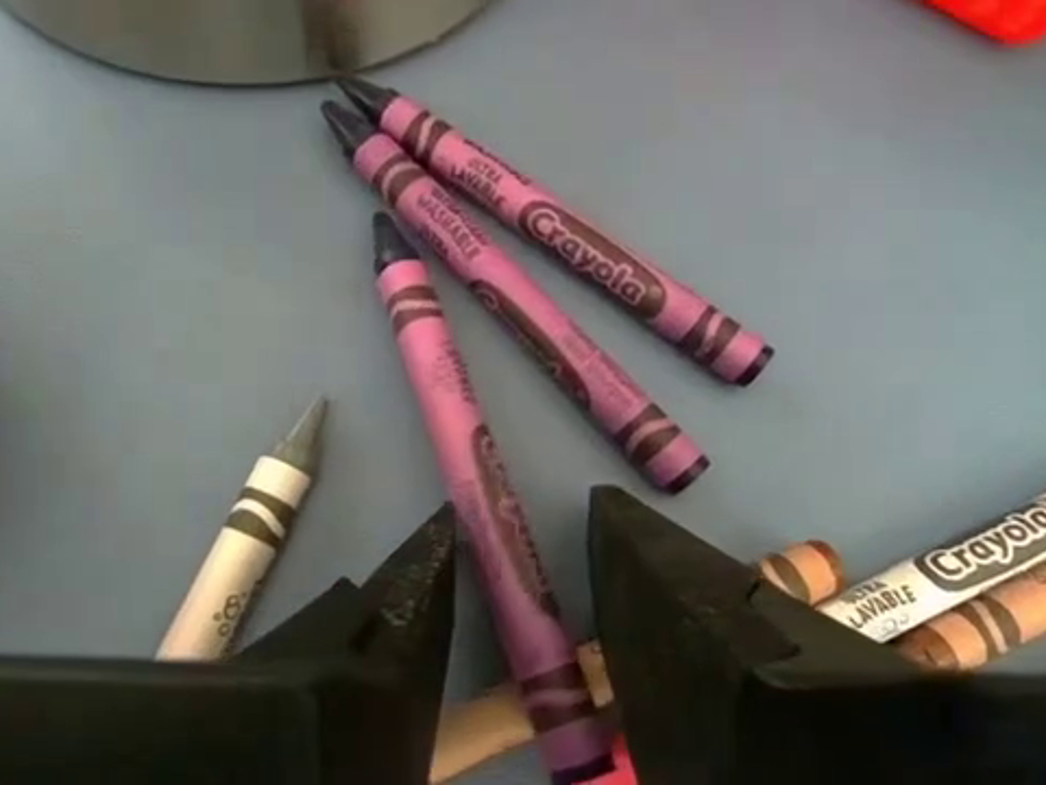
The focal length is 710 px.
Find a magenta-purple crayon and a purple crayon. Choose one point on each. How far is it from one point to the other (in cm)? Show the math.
Magenta-purple crayon: at (593, 380), depth ≈ 11.0 cm
Purple crayon: at (733, 352), depth ≈ 11.5 cm
Difference across the image ≈ 2.5 cm
Depth difference = 11.5 - 11.0 = 0.5 cm
Total distance = √(difference across the image² + depth difference²) = √(2.5² + 0.5²) = 2.5 cm
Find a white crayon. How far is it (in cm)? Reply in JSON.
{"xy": [957, 570], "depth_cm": 10.5}
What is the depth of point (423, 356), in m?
0.11
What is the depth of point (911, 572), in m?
0.11
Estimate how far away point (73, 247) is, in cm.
11.9
